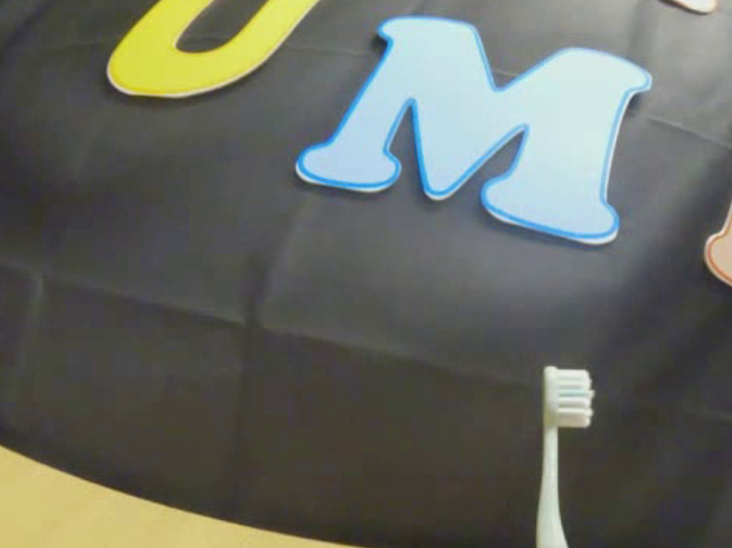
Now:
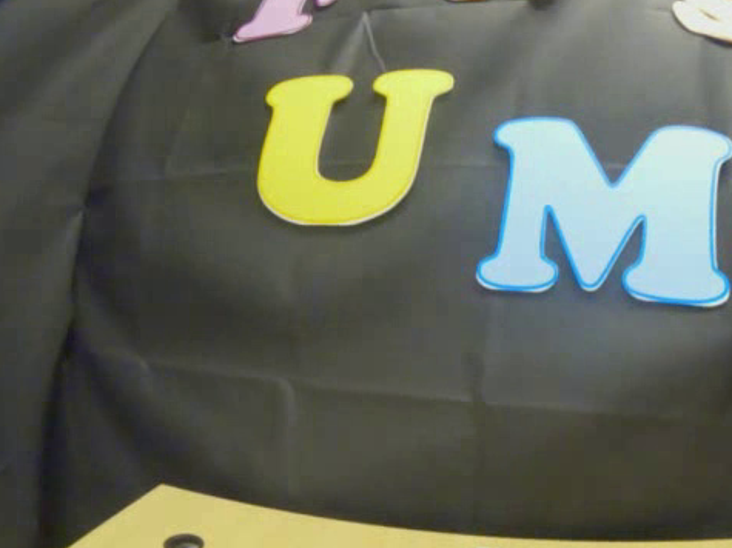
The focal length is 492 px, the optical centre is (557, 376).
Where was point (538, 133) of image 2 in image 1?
[430, 31]
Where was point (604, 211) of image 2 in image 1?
[479, 114]
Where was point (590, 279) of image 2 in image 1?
[440, 185]
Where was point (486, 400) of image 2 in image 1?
[263, 329]
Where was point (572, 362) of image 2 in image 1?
[389, 291]
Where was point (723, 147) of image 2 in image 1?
[639, 79]
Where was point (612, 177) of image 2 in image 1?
[499, 83]
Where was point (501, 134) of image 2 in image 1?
[388, 27]
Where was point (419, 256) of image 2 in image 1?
[242, 139]
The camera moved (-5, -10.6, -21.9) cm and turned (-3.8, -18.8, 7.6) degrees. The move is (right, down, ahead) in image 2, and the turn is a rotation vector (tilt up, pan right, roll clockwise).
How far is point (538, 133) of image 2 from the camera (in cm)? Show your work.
In image 1: (430, 31)
Lens distortion: too large to triangulate
Depth by eye ≈ 72.9 cm
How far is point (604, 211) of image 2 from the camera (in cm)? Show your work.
In image 1: (479, 114)
Lens distortion: too large to triangulate
Depth by eye ≈ 74.6 cm
